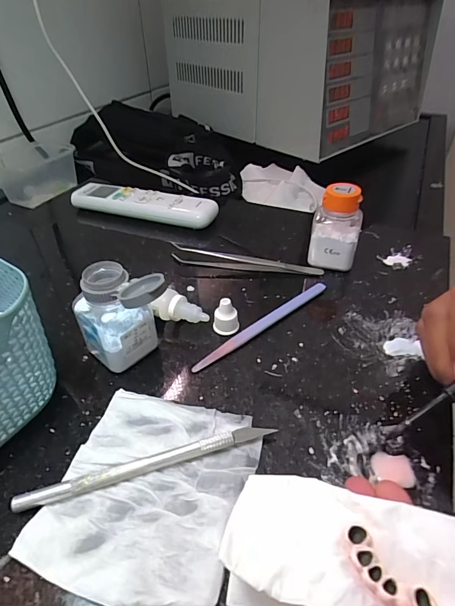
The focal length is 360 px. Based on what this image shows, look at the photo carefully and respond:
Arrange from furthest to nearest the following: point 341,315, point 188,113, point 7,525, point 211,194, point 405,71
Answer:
point 188,113 > point 405,71 > point 211,194 > point 341,315 > point 7,525

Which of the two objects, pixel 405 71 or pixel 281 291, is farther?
pixel 405 71

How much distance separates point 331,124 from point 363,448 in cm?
49.0

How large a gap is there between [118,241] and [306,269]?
200 millimetres

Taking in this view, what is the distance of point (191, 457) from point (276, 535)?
6.8 centimetres

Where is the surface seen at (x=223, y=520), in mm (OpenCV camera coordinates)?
(-2, 107, 179)

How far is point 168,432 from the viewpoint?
0.22 meters

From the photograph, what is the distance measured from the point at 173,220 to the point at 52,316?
0.556 feet

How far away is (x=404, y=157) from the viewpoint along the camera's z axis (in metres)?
0.74

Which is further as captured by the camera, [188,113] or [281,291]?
[188,113]

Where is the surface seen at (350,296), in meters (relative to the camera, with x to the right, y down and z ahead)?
(0.106, -0.006, 0.313)

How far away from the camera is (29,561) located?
0.540 feet

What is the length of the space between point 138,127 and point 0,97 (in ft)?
0.60

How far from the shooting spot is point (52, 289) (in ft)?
1.08

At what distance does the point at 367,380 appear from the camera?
246 millimetres

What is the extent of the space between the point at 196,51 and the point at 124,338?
0.57 meters

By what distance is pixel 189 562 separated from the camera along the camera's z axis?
0.17 m

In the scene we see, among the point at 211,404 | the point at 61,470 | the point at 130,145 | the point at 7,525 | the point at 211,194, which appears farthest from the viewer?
the point at 130,145

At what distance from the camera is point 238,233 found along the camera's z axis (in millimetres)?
391

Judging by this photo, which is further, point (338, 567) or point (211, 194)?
point (211, 194)

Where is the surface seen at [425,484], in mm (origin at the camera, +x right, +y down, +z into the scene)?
(105, 96, 193)

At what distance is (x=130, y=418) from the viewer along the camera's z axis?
227 millimetres

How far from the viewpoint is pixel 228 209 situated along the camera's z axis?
0.44 meters
